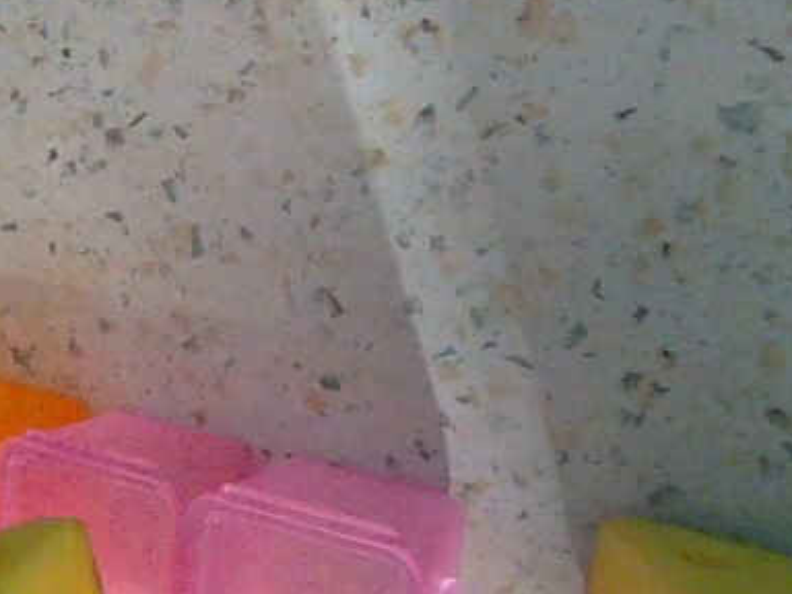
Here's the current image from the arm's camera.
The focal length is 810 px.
<question>What's the camera's distance to the containers seen at <262, 582>?
(A) 9 cm
(B) 5 cm</question>
<answer>(A) 9 cm</answer>
